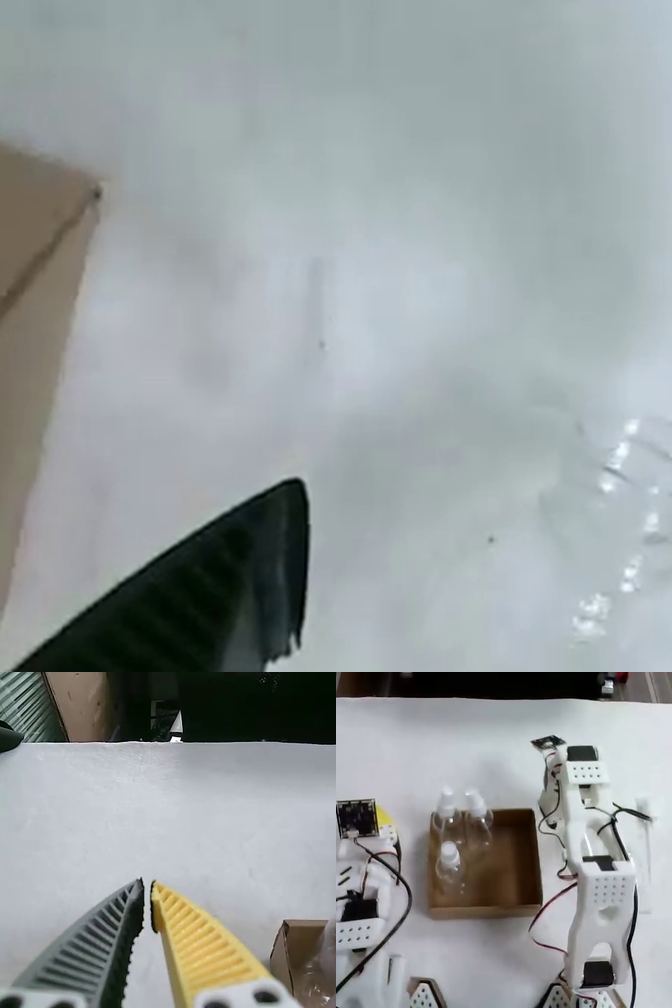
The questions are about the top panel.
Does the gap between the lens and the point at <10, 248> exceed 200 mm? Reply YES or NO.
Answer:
NO.
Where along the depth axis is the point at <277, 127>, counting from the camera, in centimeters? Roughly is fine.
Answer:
Somewhere near 12 cm.
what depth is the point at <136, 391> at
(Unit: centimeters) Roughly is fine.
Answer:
Estimated at 15 cm.
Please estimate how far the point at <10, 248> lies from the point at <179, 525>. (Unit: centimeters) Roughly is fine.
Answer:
Around 5 cm, point to point.
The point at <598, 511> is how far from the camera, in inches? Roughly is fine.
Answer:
Looks like 6 in.
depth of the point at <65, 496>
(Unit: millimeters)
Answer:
Roughly 154 mm from the viewpoint.
